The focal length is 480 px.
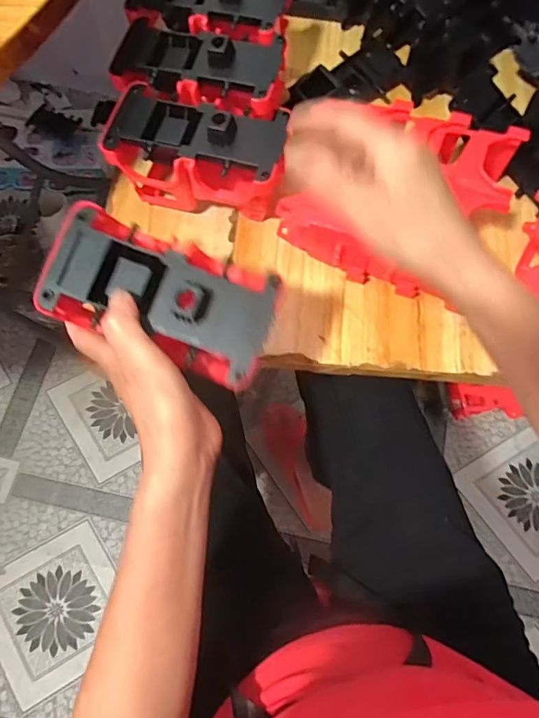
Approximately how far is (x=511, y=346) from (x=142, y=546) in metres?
0.249

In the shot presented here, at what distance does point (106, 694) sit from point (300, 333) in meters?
0.289

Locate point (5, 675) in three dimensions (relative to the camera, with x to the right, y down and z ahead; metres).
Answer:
(-0.433, 0.516, 0.810)

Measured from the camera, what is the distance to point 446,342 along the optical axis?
429 mm

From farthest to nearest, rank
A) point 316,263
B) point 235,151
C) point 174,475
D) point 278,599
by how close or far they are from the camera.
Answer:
1. point 278,599
2. point 316,263
3. point 235,151
4. point 174,475

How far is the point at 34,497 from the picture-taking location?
0.906 meters

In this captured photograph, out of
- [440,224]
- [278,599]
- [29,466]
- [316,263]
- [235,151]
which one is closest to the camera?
[440,224]

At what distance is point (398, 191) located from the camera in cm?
26.2

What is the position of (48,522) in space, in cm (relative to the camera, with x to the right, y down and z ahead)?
(-40.3, 29.6, 89.1)

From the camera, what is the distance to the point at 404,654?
1.247 ft

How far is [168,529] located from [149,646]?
0.069m

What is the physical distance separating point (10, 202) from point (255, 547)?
1002 mm

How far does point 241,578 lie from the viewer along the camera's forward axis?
1.680ft

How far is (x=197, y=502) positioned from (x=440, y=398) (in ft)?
2.353

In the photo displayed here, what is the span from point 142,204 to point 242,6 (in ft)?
0.700

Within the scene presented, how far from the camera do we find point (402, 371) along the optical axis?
0.423 m

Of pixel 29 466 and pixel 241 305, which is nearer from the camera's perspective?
pixel 241 305

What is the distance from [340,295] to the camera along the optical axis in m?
0.445

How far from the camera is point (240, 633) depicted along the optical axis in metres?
0.489

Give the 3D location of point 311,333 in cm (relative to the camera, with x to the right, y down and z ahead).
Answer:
(3.8, -2.3, 43.3)

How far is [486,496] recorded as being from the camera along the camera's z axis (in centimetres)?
90.7

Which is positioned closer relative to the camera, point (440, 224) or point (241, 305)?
point (440, 224)

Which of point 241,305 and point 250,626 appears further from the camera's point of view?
point 250,626
